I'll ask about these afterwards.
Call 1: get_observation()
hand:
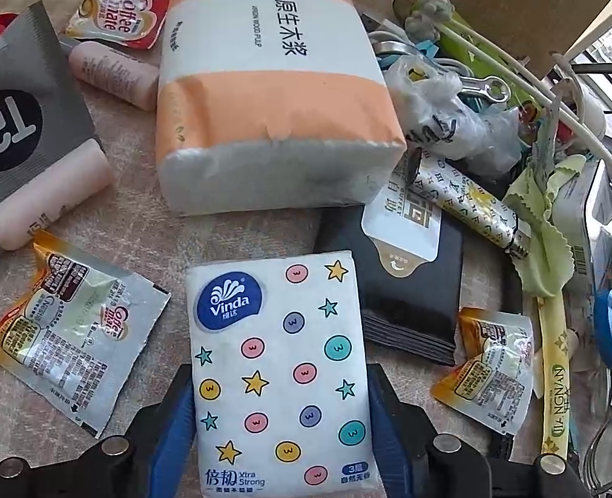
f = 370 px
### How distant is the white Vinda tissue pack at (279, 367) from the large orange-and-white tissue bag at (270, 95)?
Roughly 8.6 cm

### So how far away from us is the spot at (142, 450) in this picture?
Roughly 6.8 cm

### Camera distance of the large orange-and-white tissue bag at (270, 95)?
Roughly 11.6 cm

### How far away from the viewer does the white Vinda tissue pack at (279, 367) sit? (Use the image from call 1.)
Roughly 10.2 cm

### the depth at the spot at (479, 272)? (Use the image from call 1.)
Roughly 18.4 cm

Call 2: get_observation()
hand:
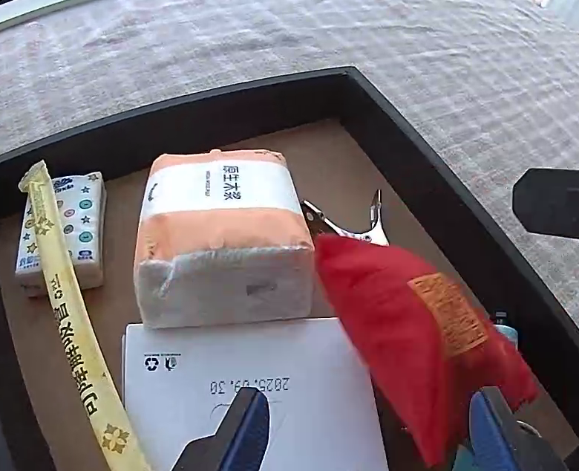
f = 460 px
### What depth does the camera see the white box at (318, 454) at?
Roughly 18.9 cm

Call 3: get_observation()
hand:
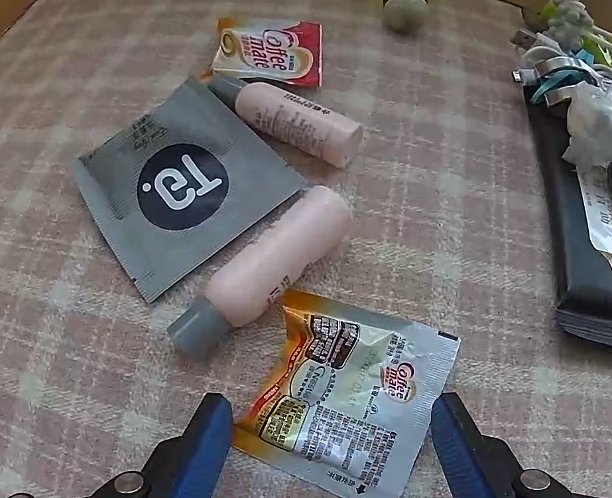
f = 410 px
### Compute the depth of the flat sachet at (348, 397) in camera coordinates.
Roughly 12.2 cm

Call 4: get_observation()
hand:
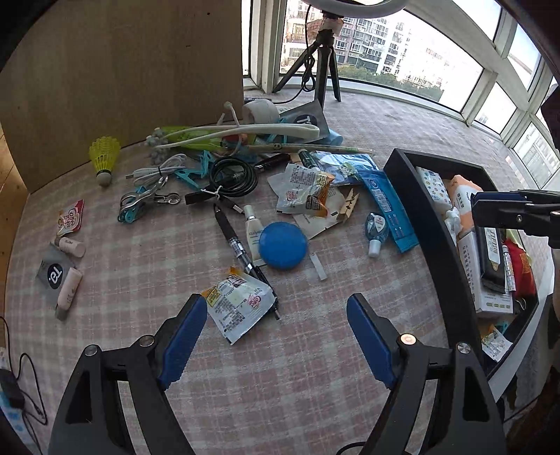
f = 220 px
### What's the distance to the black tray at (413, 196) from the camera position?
Roughly 24.8 cm

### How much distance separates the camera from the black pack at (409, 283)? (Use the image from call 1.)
Roughly 15.6 cm

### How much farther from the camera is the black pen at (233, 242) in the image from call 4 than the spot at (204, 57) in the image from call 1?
10.0 cm

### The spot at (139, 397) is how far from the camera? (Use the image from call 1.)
Roughly 12.1 cm

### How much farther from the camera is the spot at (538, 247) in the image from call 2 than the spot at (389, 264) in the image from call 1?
18.8 cm

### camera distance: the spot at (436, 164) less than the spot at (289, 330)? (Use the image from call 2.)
Nope

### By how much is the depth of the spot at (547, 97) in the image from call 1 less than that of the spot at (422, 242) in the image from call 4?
4.2 cm

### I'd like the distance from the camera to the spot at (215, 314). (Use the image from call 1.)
Roughly 10.6 cm

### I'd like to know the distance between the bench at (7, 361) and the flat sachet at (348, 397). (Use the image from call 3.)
Roughly 13.4 cm

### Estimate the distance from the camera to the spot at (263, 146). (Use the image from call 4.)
Roughly 26.4 cm

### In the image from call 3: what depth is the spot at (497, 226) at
Roughly 15.7 cm

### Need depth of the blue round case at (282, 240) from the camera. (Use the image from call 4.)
Roughly 21.4 cm

